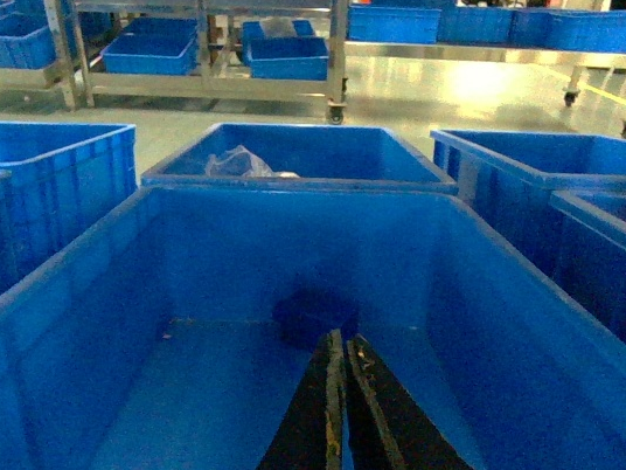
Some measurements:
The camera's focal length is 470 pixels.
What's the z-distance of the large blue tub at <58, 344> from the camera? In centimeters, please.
Roughly 28.5 cm from the viewpoint.

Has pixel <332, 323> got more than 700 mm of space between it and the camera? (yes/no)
No.

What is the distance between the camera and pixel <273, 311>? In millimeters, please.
Maybe 500 mm.

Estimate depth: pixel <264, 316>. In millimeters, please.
The camera is 525 mm from pixel <264, 316>.

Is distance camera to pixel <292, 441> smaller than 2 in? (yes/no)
No.

